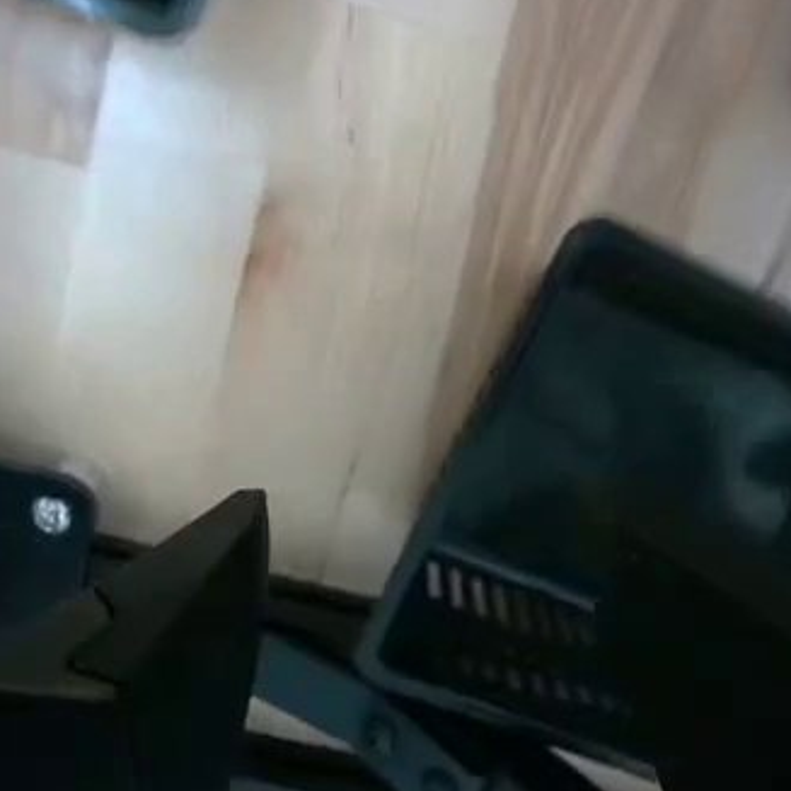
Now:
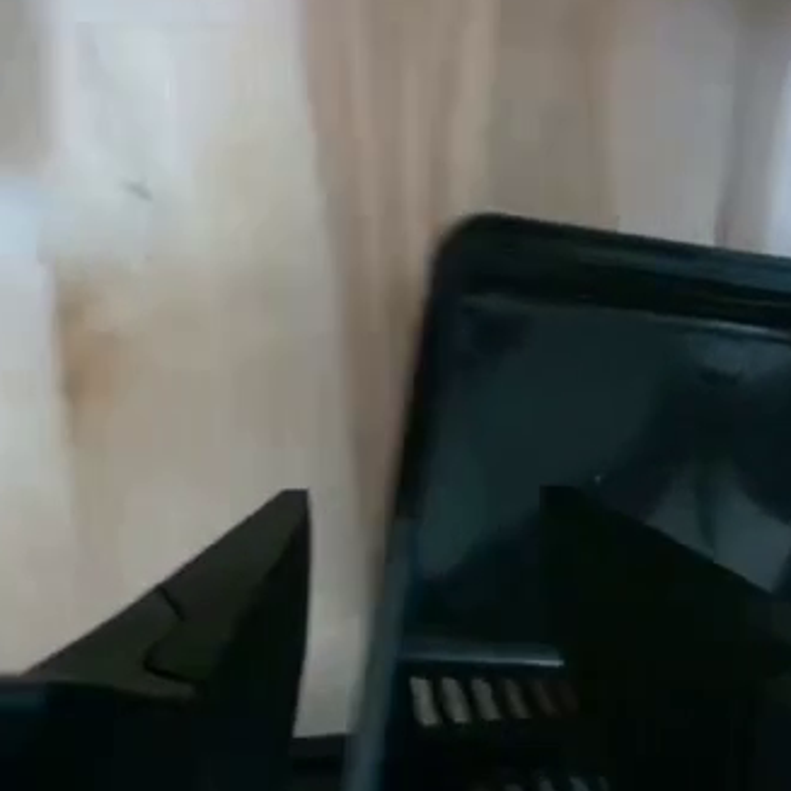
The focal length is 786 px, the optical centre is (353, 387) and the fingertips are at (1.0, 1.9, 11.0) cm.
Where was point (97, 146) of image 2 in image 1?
[332, 96]
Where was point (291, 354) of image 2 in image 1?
[417, 296]
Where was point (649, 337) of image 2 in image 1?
[693, 362]
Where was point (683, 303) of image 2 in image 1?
[724, 341]
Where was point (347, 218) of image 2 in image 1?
[490, 203]
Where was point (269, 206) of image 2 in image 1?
[438, 176]
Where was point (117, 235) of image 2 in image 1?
[322, 165]
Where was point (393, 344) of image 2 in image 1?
[493, 309]
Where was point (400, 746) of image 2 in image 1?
[408, 609]
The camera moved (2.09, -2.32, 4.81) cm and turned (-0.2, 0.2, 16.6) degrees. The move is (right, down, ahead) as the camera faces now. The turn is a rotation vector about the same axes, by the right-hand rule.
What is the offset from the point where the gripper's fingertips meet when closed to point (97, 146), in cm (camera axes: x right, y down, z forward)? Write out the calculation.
Match in image 1: (332, 96)
Lens distortion: small
Corrected for the turn = (332, 96) rotated by (0.2, -0.2, -16.6) degrees = (246, 111)
Parallax in x = 246 - 97 = 149 px
Pixels from centre = 246 - 353 = -107 px
Depth = (focal length · move right - pixels from centre · move ahead) / parallax = (786 · 2.09 - (-107) · 4.81) / 149 = (1642.74 - (-514.67)) / 149 = 2157.41 / 149 = 14.5 cm
Right of the camera = (x - centre x) · depth / focal length = (97 - 353) · 14.5 / 786 = -4.7 cm
Down from the camera = (y - centre y) · depth / focal length = (146 - 387) · 14.5 / 786 = -4.4 cm
Offset = (right, down, depth) - fingertips = (-4.7, -4.4, 14.5) - (1.0, 1.9, 11.0) = (-5.7, -6.3, 3.5) cm
Between the fingers? no
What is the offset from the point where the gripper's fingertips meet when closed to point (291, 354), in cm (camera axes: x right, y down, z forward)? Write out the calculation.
Match in image 1: (417, 296)
Lens distortion: small
Corrected for the turn = (417, 296) rotated by (0.2, -0.2, -16.6) degrees = (385, 279)
Parallax in x = 385 - 291 = 94 px
Pixels from centre = 385 - 353 = 32 px
Depth = (focal length · move right - pixels from centre · move ahead) / parallax = (786 · 2.09 - 32 · 4.81) / 94 = (1642.74 - 153.92) / 94 = 1488.82 / 94 = 15.8 cm
Right of the camera = (x - centre x) · depth / focal length = (291 - 353) · 15.8 / 786 = -1.2 cm
Down from the camera = (y - centre y) · depth / focal length = (354 - 387) · 15.8 / 786 = -0.7 cm
Offset = (right, down, depth) - fingertips = (-1.2, -0.7, 15.8) - (1.0, 1.9, 11.0) = (-2.2, -2.6, 4.8) cm
Between the fingers? no
